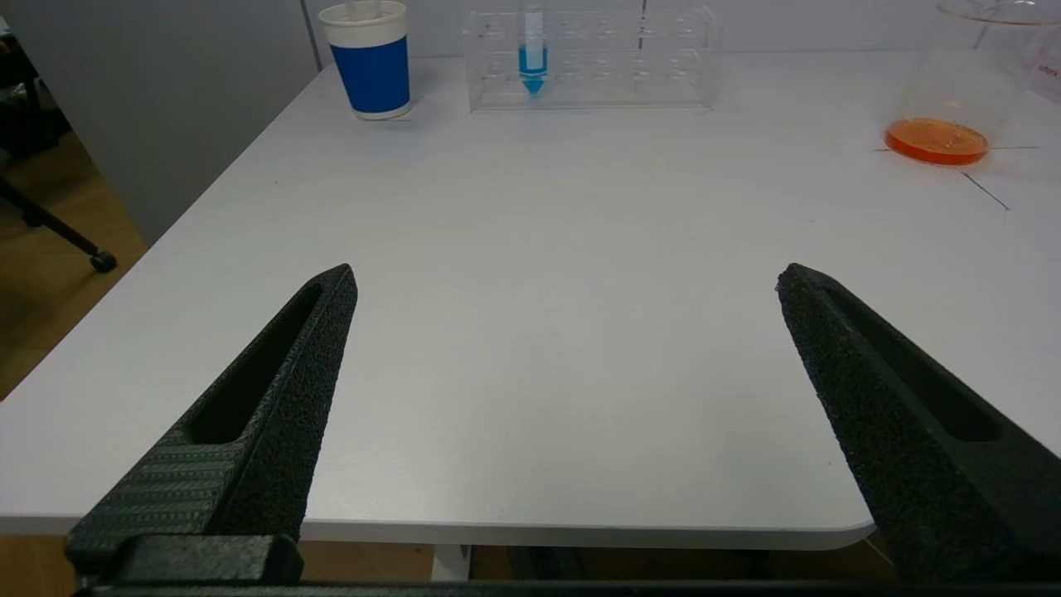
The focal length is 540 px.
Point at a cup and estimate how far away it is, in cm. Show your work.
Pixel: (370, 50)
Endpoints: (337, 64), (407, 57)
Apparent size = sqrt((407 - 337)^2 + (64 - 57)^2) = 70 px
Real size ≈ 6.5 cm
Distance from the camera = focal length * real size / apparent size = 540 * 6.5 / 70 = 50.1 cm
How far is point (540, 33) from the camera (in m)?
0.510
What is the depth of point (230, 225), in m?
0.395
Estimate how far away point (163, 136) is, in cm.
81.3
